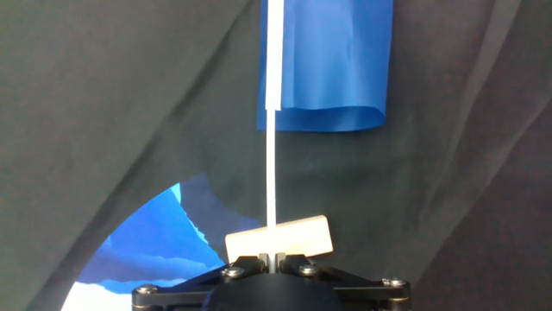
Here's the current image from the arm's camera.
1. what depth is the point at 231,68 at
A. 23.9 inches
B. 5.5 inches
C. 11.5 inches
C
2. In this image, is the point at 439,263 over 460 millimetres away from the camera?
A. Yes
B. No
B
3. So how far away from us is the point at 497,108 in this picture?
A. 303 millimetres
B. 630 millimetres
A
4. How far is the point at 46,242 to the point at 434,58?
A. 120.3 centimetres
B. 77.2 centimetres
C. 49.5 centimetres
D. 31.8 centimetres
D
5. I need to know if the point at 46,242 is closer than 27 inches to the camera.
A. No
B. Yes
B
